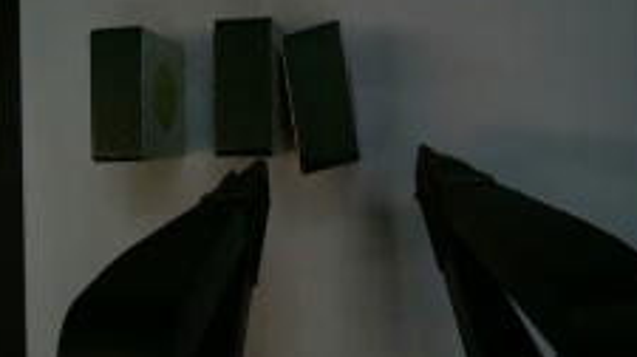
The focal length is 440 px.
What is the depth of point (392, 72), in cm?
17.7
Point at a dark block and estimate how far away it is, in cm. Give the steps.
Position in the image: (318, 77)
Edge pixels: (293, 101), (349, 93)
Apparent size = √((349 − 293)² + (101 − 93)²) = 57 px
Actual size ≈ 1.9 cm
Distance = focal length × actual size / apparent size = 440 × 1.9 / 57 = 14.7 cm
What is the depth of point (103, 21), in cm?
19.2
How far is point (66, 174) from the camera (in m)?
0.194
